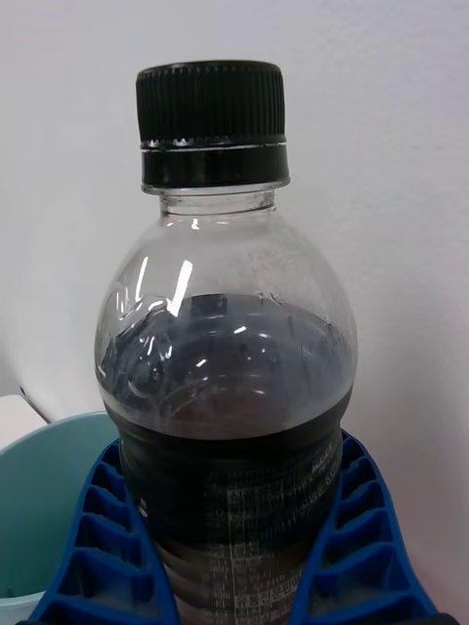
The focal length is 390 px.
> How far does the surface at 207,12 lie from the point of view of this shot in centimeters?
19.1 cm
> Please tell me the depth of the surface at 305,1 as seen from the camera. In centimeters, please.
16.0 cm
> What's the camera depth reading for the surface at 58,190 in centimeters?
36.0 cm
> Say which is nearer to the lens: the surface at 126,218 or the surface at 47,238.
The surface at 126,218
> Looking at this photo, what's the depth of the surface at 28,104 in centimeters?
34.3 cm
> Range to the surface at 40,104 in centimeters?
32.8 cm
> Please give distance of the surface at 305,1 from the surface at 207,12. In centimeters, please.
5.6 cm
